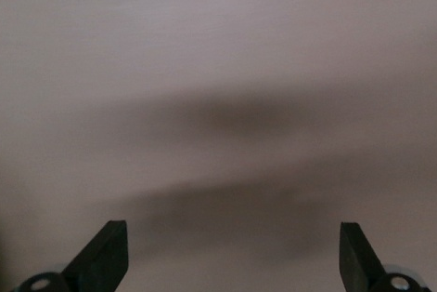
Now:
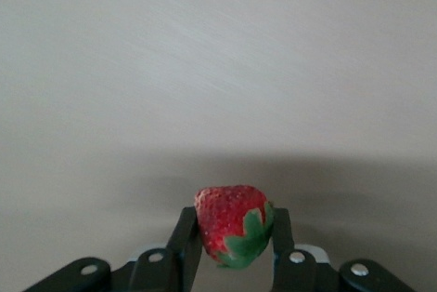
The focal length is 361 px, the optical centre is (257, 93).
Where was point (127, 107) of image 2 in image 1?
[319, 14]
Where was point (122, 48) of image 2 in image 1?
out of view
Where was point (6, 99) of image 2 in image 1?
[209, 33]
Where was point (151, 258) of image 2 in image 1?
on the gripper
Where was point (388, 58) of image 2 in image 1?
out of view
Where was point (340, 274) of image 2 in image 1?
on the gripper
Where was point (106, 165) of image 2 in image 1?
[313, 68]
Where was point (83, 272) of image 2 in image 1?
on the gripper
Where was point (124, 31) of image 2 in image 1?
out of view
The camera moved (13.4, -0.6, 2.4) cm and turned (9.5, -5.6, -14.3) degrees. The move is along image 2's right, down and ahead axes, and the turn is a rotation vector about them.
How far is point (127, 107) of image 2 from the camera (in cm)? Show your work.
Match in image 1: (319, 14)
Lens distortion: small
With the camera's turn undone = (319, 14) rotated by (-9.5, 5.6, 14.3) degrees = (365, 95)
Parallax in x = 365 - 127 = 238 px
Pixels from centre = 365 - 257 = 108 px
Depth = (focal length * move right - pixels from centre * move ahead) / parallax = (361 * 13.4 - 108 * 2.4) / 238 = (4837.4 - 259.2) / 238 = 4578.2 / 238 = 19.2 cm
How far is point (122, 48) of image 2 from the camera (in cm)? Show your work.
Match in image 1: out of view, so can't triangulate
Estimated depth ~ 19.4 cm
